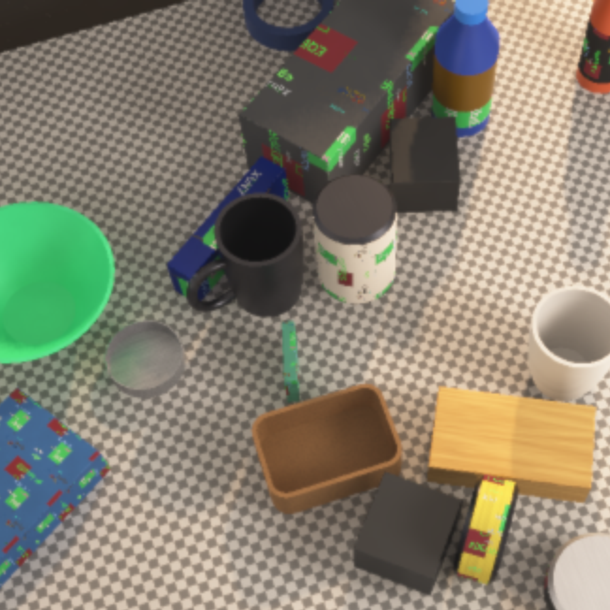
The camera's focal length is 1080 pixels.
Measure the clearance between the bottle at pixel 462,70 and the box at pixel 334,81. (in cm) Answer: 1.1
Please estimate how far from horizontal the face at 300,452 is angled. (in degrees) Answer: 0
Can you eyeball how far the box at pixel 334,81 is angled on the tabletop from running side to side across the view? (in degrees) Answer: 55
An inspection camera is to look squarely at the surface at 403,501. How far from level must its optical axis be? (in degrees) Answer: 90
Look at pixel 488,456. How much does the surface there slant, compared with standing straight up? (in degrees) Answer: 90
